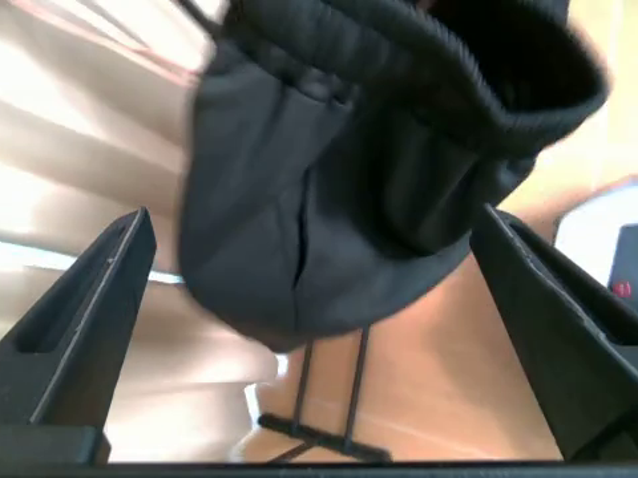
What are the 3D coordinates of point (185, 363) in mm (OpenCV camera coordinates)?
(-320, 298, 1006)

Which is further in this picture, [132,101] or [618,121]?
[618,121]

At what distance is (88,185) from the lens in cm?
73.2

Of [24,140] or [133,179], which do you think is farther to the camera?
[133,179]

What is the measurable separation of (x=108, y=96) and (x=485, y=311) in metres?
1.031

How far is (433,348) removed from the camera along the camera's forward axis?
121.3 cm

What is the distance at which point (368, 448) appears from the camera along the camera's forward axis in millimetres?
1211

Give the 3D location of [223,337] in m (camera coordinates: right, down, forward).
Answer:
(-0.260, 0.271, 1.155)

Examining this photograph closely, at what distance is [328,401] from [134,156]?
0.914 metres

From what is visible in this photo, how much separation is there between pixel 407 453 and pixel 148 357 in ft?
2.450

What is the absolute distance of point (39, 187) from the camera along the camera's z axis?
2.068 ft

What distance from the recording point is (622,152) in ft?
3.740

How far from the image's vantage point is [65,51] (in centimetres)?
63.5

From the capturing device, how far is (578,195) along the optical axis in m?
1.158

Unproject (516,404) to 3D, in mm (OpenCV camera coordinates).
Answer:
(492, 416, 1112)

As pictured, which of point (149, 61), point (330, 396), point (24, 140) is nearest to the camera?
point (24, 140)

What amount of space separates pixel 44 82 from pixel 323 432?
3.692ft

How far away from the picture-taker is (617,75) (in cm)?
117.9

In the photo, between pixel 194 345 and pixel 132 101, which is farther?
pixel 194 345

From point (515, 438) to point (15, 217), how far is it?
1181 millimetres

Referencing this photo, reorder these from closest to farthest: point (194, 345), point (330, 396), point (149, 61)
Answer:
point (149, 61) → point (194, 345) → point (330, 396)

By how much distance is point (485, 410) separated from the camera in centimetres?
113.4

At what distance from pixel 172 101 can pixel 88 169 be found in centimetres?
24.6
